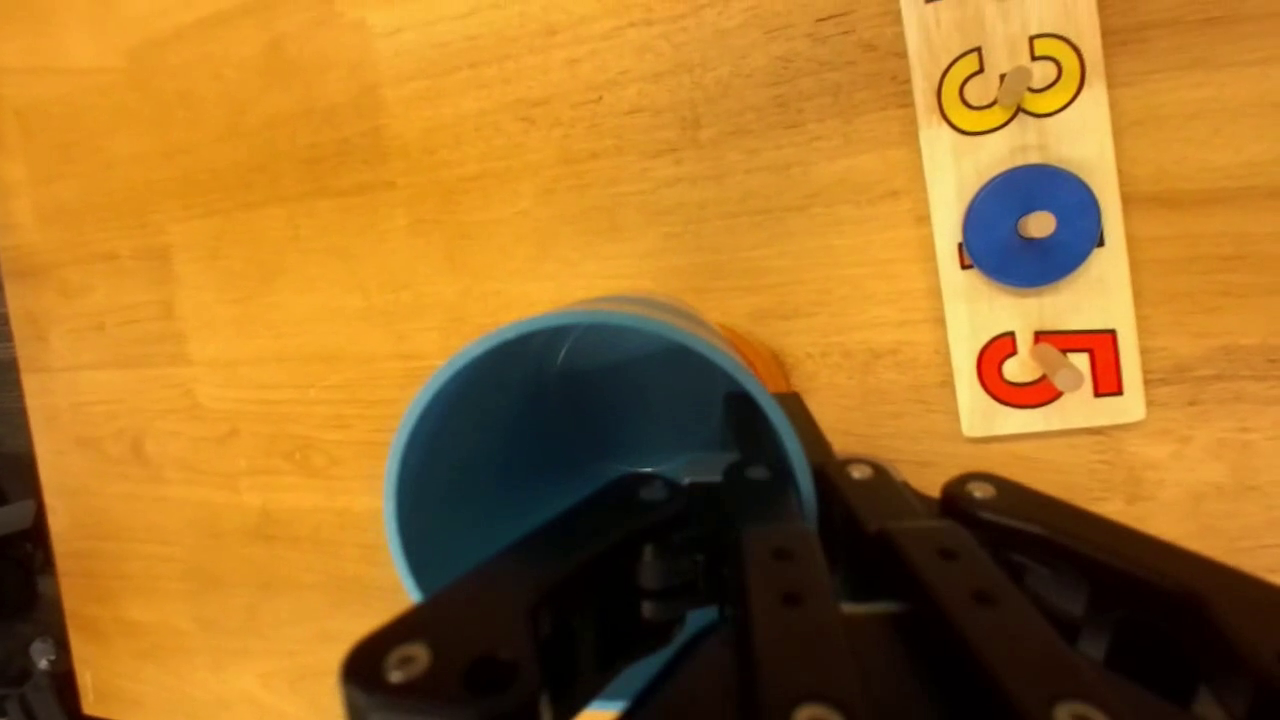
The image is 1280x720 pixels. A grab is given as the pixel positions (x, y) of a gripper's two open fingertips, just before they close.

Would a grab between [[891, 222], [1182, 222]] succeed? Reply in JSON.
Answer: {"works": true}

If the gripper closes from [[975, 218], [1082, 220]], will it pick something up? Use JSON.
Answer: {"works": false, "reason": "too_narrow"}

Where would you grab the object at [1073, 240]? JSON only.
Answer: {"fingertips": [[998, 137], [1056, 316]]}

